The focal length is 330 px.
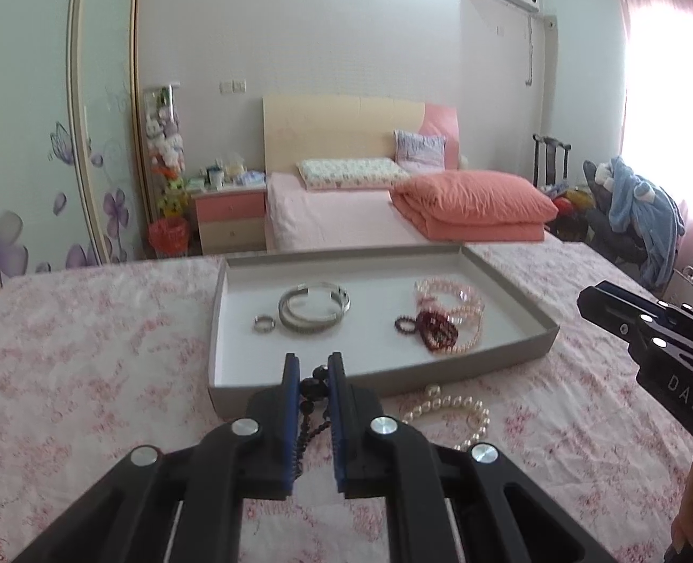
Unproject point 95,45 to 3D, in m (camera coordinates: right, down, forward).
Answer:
(-1.235, -1.235, 0.963)

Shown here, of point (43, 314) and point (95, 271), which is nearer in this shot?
point (43, 314)

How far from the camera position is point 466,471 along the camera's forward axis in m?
0.063

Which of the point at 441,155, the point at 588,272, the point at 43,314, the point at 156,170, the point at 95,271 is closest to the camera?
the point at 43,314

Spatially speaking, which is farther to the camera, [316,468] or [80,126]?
[80,126]

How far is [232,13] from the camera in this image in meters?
1.560

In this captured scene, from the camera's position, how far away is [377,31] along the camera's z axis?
1.882 m

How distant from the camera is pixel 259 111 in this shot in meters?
1.979

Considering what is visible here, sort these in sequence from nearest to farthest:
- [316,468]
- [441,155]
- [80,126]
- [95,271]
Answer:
1. [316,468]
2. [95,271]
3. [80,126]
4. [441,155]

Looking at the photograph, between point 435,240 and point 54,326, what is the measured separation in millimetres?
1323

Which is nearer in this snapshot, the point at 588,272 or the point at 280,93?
the point at 588,272

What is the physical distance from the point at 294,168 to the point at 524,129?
224.3cm

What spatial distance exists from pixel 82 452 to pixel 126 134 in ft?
6.965

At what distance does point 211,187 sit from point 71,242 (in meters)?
0.986

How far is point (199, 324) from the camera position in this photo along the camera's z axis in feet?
1.036

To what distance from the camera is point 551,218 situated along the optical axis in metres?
1.366

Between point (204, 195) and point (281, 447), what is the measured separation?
202.9cm

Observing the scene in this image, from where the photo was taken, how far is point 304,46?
1827 mm

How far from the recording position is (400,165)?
7.170 feet

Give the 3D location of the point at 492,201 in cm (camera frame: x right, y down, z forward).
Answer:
(63.5, -33.9, 128.6)

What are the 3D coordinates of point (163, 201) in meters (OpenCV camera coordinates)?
(-1.201, -0.540, 1.883)

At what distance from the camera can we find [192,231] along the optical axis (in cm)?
201.5

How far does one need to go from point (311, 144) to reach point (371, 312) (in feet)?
6.701
